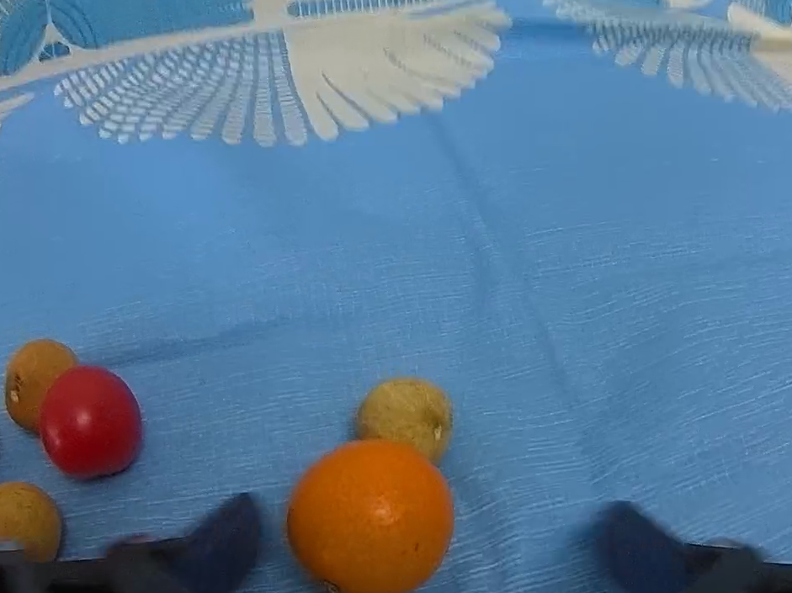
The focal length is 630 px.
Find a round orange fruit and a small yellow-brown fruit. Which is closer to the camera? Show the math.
Round orange fruit: pixel (369, 510), depth ~ 12.1 cm
Small yellow-brown fruit: pixel (406, 408), depth ~ 15.2 cm
Compare the depths: 12.1 < 15.2
Closer to the camera: round orange fruit
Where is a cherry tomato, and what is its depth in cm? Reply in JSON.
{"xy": [88, 416], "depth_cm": 14.2}
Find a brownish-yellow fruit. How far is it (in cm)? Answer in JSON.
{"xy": [18, 515], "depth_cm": 12.7}
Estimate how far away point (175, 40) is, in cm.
31.3
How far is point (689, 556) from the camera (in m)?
0.096
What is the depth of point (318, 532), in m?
0.122
